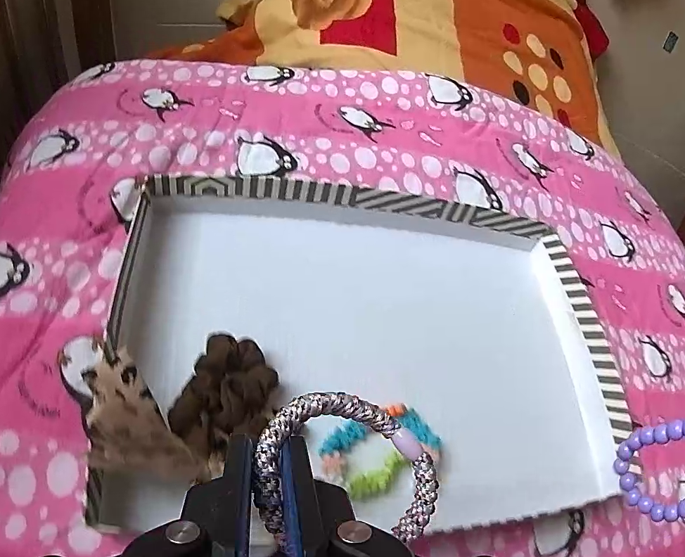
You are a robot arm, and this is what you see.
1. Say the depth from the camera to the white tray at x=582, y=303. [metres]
0.310 m
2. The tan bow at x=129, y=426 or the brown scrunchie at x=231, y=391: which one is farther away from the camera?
the brown scrunchie
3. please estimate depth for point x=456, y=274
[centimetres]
33.0 cm
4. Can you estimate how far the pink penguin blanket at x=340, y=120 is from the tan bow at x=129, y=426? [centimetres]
33.6 cm
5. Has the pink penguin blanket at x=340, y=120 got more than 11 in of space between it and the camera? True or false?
true
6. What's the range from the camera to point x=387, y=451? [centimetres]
22.7 cm
